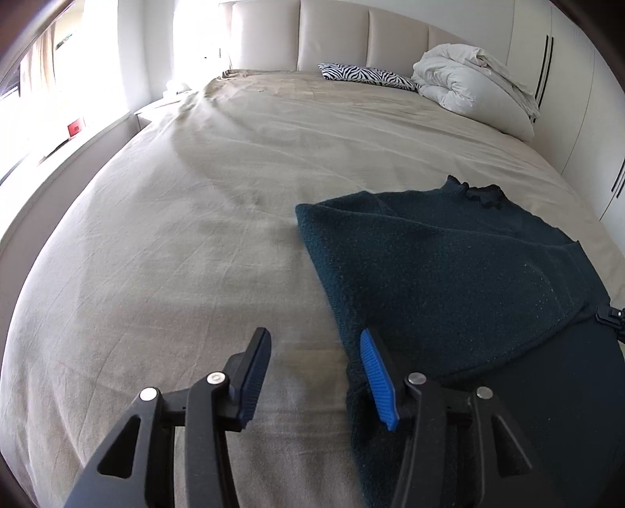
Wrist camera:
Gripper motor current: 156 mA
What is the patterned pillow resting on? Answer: The patterned pillow is resting on the bed, near the headboard.
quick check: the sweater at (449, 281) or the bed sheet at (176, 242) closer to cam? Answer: the sweater
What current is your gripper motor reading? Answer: My gripper motor current reads 156 mA.
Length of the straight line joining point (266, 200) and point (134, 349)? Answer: 6.8 inches
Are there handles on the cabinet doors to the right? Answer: Yes, dark ones.
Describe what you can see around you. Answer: I'm looking over a bed with a beige cover and a padded headboard, with a dark teal garment lying folded on it close to my gripper. A black-and-white patterned pillow and a bundled white duvet are at the far end. There is a bright window on the left and pale cabinets on the right.
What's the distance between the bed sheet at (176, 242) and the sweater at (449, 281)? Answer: 8.5 inches
